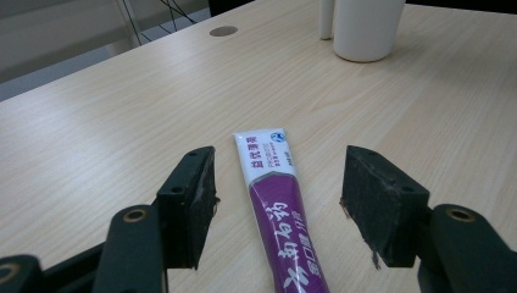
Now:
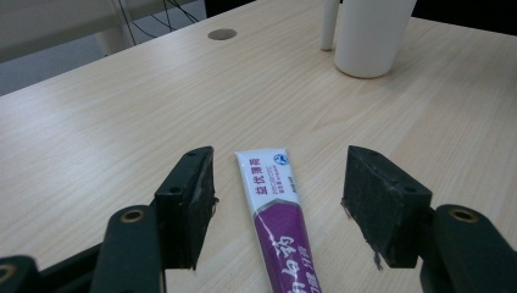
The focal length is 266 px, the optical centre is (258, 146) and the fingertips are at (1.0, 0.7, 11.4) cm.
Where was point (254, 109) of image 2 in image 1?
[253, 95]
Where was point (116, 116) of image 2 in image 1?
[119, 109]
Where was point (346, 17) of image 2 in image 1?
[343, 8]
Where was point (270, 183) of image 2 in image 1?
[266, 158]
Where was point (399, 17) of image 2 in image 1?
[393, 5]
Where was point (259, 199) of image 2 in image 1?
[254, 172]
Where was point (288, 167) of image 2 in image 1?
[285, 144]
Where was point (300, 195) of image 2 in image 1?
[297, 170]
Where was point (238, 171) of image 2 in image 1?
[236, 151]
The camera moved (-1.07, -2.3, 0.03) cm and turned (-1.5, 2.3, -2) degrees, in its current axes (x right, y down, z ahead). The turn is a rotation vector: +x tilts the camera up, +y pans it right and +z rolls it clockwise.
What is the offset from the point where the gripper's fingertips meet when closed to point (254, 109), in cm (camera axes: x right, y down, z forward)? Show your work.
Match in image 1: (253, 95)
Lens distortion: small
With the camera's turn undone = (253, 95) rotated by (1.5, -2.3, 2) degrees = (244, 87)
Shift in y = 87 - 109 = -22 px
Pixels from centre = 87 - 146 = -59 px
Depth = (focal length × move down - pixels from centre × move ahead) / shift = (266 × (-2.3) - (-59) × 0.03) / (-22) = (-611.8 - (-1.77)) / (-22) = -610.03 / (-22) = 27.7 cm
Right of the camera = (x - centre x) × depth / focal length = (254 - 258) × 27.7 / 266 = -0.4 cm
Down from the camera = (y - centre y) × depth / focal length = (109 - 146) × 27.7 / 266 = -3.9 cm
Offset = (right, down, depth) - fingertips = (-0.4, -3.9, 27.7) - (1.0, 0.7, 11.4) = (-1.4, -4.6, 16.3) cm
Is that point where the fingertips would close? no
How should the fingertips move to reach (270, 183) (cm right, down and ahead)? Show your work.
Match in image 1: (266, 158)
Lens distortion: small
With the camera's turn undone = (266, 158) rotated by (1.5, -2.3, 2) degrees = (255, 151)
Shift in y = 151 - 183 = -32 px
Pixels from centre = 151 - 146 = 5 px
Depth = (focal length × move down - pixels from centre × move ahead) / shift = (266 × (-2.3) - 5 × 0.03) / (-32) = (-611.8 - 0.15) / (-32) = -611.95 / (-32) = 19.1 cm
Right of the camera = (x - centre x) × depth / focal length = (270 - 258) × 19.1 / 266 = 0.9 cm
Down from the camera = (y - centre y) × depth / focal length = (183 - 146) × 19.1 / 266 = 2.7 cm
Offset = (right, down, depth) - fingertips = (0.9, 2.7, 19.1) - (1.0, 0.7, 11.4) = (-0.1, 2.0, 7.7) cm
Is that point where the fingertips would close? no
